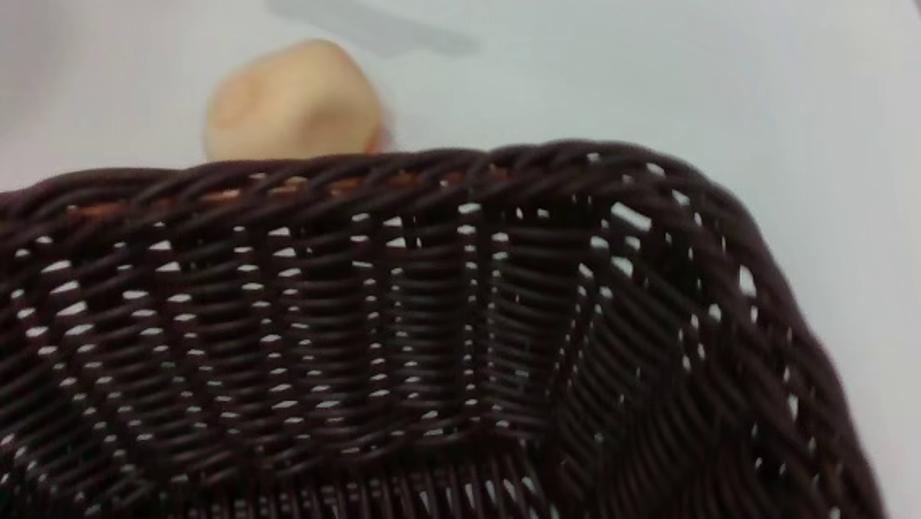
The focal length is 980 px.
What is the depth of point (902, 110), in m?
0.431
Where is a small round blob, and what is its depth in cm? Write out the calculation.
Pixel: (302, 101)
Endpoints: (209, 101), (377, 97)
Size in the image = sqrt((377 - 209)**2 + (101 - 97)**2) = 168 px
True size ~ 5.5 cm
Depth = focal length * true size / size in the image = 980 * 5.5 / 168 = 32.1 cm
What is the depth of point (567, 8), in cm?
43.4
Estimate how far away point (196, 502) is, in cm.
26.3
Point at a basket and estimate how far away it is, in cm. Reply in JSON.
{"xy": [529, 367], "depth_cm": 26.8}
